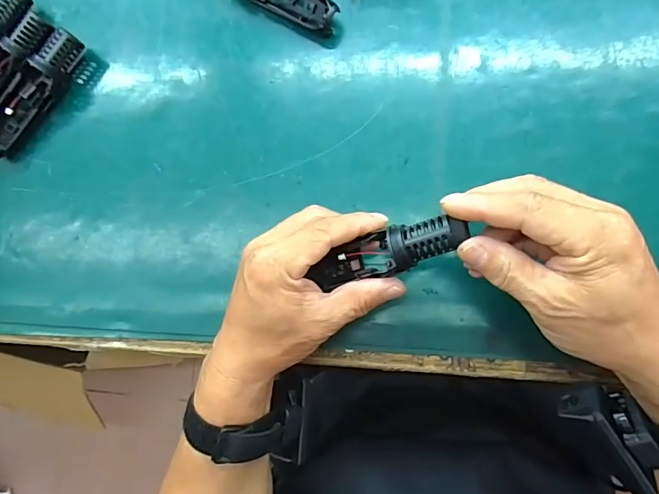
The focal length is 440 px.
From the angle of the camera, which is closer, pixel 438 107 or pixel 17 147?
pixel 438 107

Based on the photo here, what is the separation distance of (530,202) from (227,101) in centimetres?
25.6

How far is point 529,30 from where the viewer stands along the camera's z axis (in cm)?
34.0

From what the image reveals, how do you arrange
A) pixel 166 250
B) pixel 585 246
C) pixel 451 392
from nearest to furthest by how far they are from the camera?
pixel 585 246, pixel 166 250, pixel 451 392

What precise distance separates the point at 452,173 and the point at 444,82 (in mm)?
72

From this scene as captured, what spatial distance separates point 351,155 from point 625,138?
0.200 metres

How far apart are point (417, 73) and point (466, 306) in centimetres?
18.5

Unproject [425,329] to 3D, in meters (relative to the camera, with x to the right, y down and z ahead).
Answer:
(0.072, 0.061, 0.331)

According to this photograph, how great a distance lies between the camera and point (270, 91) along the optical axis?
1.201 feet

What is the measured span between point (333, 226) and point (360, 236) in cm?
2.0

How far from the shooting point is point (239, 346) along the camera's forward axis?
11.24 inches

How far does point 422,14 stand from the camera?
13.92 inches

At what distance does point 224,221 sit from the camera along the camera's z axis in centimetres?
36.2

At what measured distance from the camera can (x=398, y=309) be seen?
1.105 feet

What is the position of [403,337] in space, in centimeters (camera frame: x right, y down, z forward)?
(5.5, 6.7, 33.2)

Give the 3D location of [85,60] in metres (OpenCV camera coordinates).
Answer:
(-0.217, -0.166, 0.394)

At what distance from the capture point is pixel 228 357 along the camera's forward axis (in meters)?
0.288

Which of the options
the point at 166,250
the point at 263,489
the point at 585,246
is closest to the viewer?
the point at 585,246

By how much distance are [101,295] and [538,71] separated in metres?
0.389

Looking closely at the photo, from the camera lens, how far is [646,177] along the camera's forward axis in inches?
12.50

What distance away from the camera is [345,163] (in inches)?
13.86

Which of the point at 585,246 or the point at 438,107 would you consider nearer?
the point at 585,246

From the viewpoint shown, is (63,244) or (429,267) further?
(63,244)
